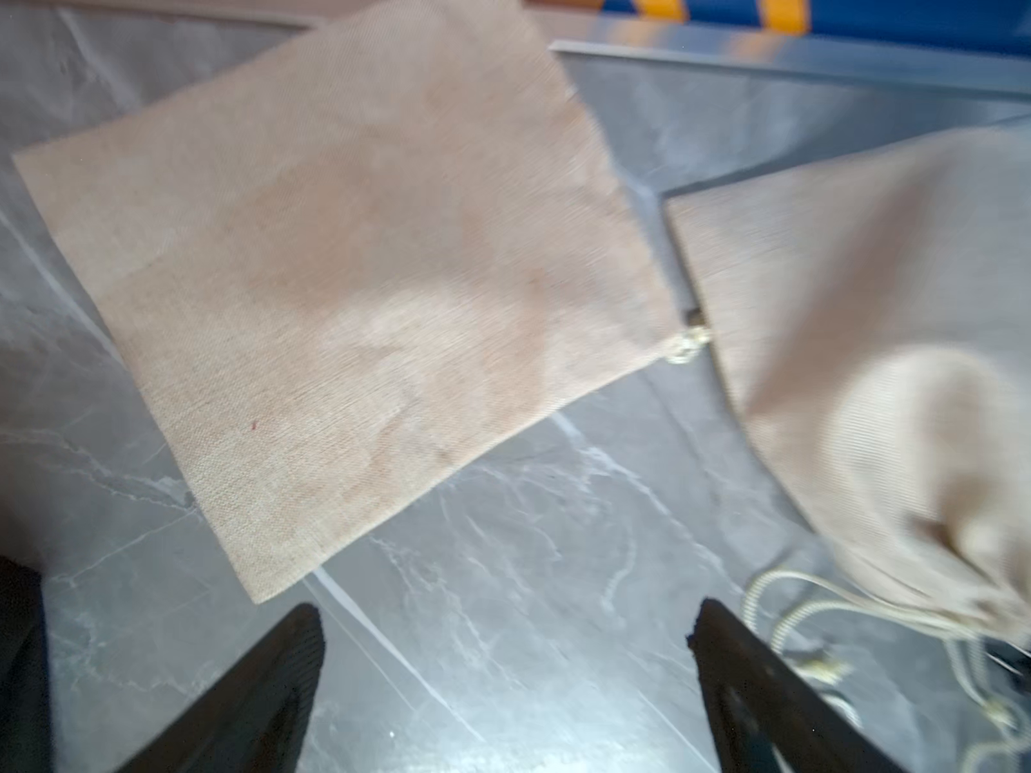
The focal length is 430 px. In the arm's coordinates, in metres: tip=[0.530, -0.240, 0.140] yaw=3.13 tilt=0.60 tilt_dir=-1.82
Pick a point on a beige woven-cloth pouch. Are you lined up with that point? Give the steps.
Beige woven-cloth pouch: at (350, 239)
Spot straight below the gripper: (472, 517)
Offset right in the picture ≈ -0.059 m
Offset up in the picture ≈ 0.124 m
Picture right, in the arm's axes = (cos(yaw), sin(yaw)) = (cos(3.13), sin(3.13)) = (-1.000, 0.012)
Picture up, in the arm's axes = (-sin(yaw), cos(yaw)) = (-0.012, -1.000)
Move = offset right × picture right + offset up × picture up = -0.059 × (-1.000, 0.012) + 0.124 × (-0.012, -1.000) = (0.058, -0.125) m
Target = tip + move = (0.530, -0.240) + (0.058, -0.125) = (0.588, -0.365) m
Distance to move = √(0.058² + (-0.125)²) = 0.138 m
Lined up (within 0.02 m)? 0.138 ≥ 0.02, so no
